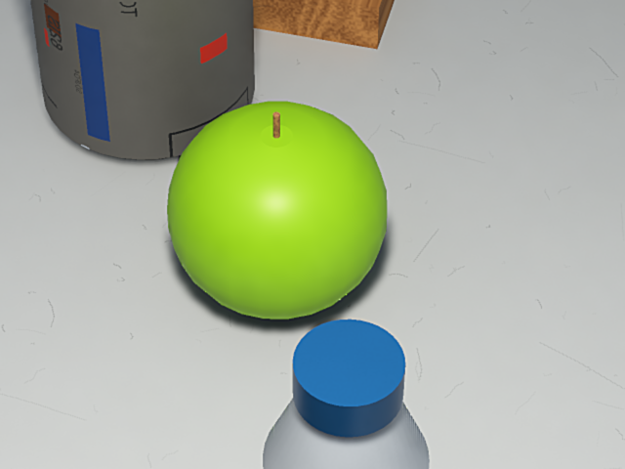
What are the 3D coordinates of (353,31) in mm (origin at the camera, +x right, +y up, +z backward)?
(17, 85, -790)

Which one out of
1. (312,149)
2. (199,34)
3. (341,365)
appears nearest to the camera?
(341,365)

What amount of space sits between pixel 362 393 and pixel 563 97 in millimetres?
314

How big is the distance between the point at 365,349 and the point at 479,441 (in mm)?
163

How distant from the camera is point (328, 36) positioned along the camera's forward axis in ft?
2.611

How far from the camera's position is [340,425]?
0.493 metres

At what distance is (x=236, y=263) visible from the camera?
2.118 feet

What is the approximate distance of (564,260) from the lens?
28.00 inches

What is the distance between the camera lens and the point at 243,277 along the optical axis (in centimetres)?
64.8

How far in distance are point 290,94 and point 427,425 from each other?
0.178 m

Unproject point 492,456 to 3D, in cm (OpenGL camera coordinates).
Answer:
(6.2, -7.7, -64.8)

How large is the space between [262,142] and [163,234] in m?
0.087

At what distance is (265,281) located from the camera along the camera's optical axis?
2.123ft

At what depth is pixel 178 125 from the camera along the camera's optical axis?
2.391 ft

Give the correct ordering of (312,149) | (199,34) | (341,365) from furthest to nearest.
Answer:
(199,34), (312,149), (341,365)

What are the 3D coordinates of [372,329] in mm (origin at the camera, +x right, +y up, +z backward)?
(16, -26, -505)

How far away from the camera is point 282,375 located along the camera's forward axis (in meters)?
0.672

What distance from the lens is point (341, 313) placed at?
2.271 feet

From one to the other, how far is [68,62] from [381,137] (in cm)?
13.1

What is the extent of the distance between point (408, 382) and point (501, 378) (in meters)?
0.033

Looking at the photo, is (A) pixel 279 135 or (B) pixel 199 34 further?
(B) pixel 199 34

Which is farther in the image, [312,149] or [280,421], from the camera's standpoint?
[312,149]
